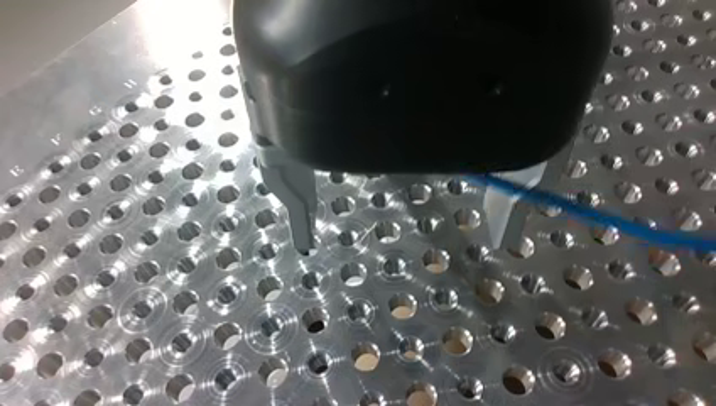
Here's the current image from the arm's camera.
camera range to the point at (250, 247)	18.3 cm
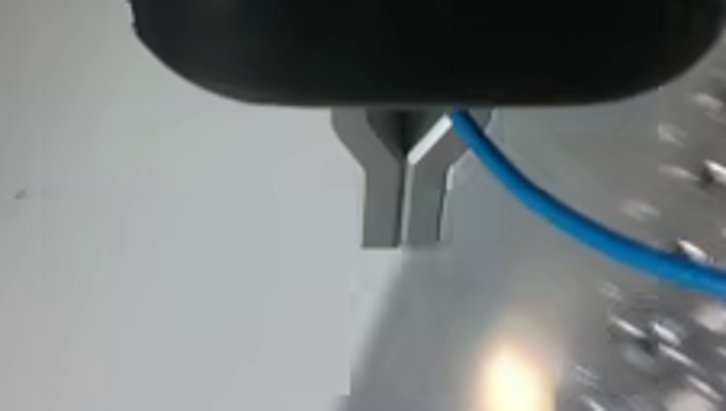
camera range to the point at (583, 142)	23.6 cm
